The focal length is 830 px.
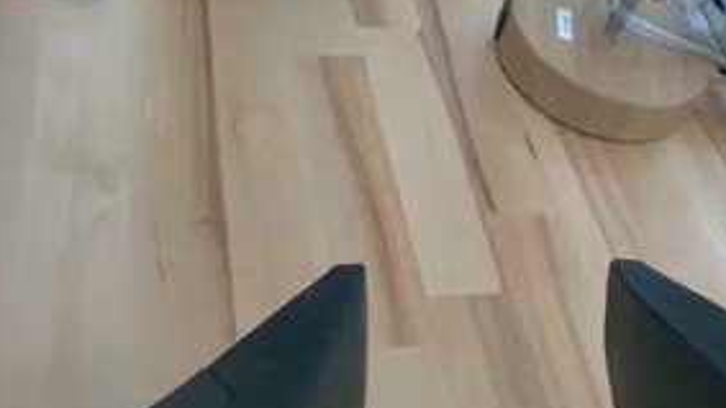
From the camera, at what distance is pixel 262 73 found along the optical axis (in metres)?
0.49

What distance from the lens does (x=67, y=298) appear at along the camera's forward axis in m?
0.37

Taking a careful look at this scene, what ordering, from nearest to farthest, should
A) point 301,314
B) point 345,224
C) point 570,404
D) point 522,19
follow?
1. point 301,314
2. point 570,404
3. point 345,224
4. point 522,19

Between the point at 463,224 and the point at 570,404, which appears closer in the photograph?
the point at 570,404

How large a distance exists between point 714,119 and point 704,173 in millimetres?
58

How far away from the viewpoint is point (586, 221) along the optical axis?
465 millimetres

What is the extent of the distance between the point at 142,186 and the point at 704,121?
1.196 ft

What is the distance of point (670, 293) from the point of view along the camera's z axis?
3.65 inches

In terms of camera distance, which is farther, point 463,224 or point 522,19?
point 522,19

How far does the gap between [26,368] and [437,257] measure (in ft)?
0.64

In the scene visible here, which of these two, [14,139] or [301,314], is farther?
[14,139]

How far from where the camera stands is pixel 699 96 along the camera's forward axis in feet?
1.68

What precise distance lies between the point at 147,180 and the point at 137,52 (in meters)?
0.10

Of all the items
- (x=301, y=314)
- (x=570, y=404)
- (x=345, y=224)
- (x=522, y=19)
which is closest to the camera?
(x=301, y=314)

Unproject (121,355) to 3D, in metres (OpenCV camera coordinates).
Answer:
(-0.100, 0.063, 0.361)

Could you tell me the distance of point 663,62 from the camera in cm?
52.2

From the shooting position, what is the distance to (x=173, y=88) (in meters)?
0.47

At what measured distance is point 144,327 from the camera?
0.37 m

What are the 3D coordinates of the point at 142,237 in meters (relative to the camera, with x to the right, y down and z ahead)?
(-0.103, 0.015, 0.401)

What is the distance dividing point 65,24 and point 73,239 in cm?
15.4

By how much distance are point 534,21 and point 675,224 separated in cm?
15.5

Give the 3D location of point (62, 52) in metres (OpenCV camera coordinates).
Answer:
(-0.166, -0.085, 0.469)

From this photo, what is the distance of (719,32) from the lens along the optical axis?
54.0 centimetres
